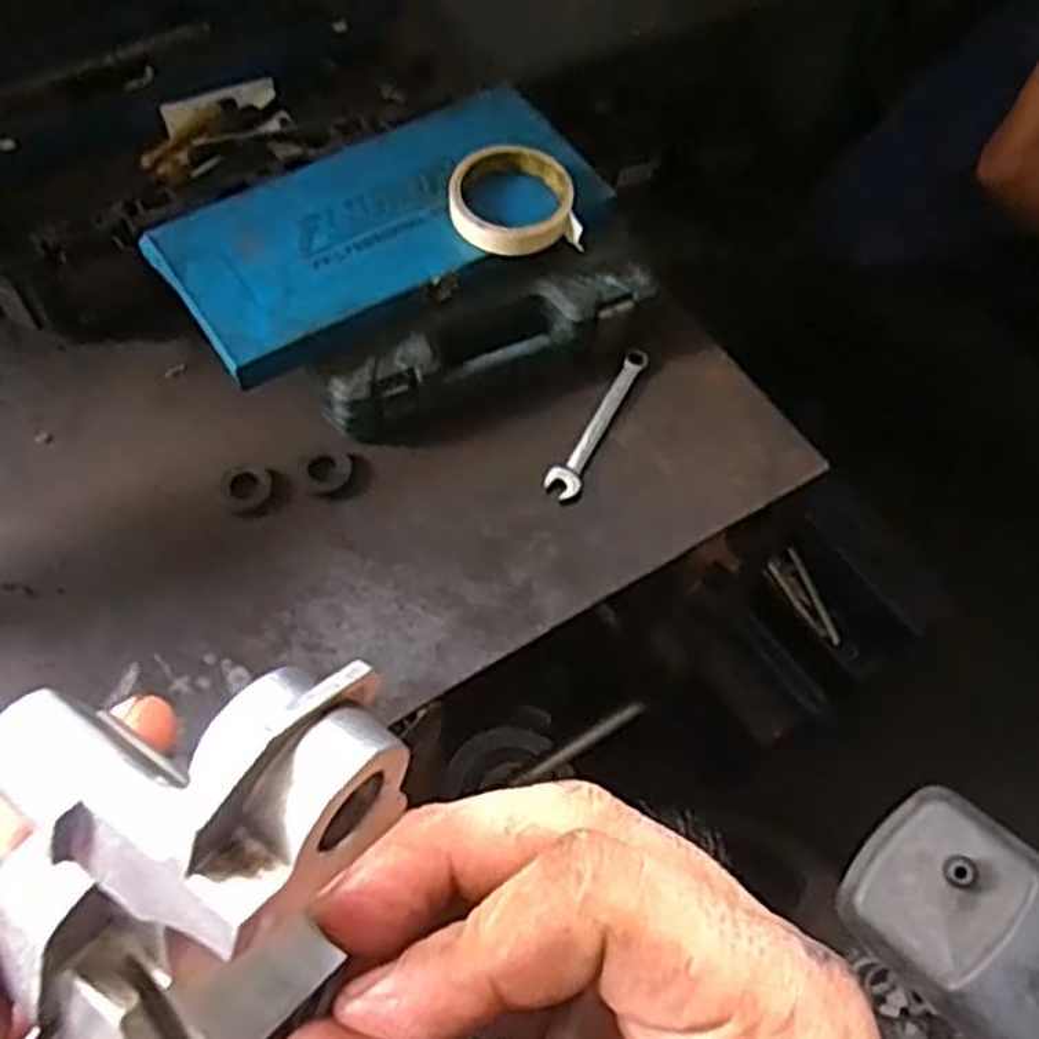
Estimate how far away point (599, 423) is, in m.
0.721
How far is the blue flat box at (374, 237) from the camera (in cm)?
70.6
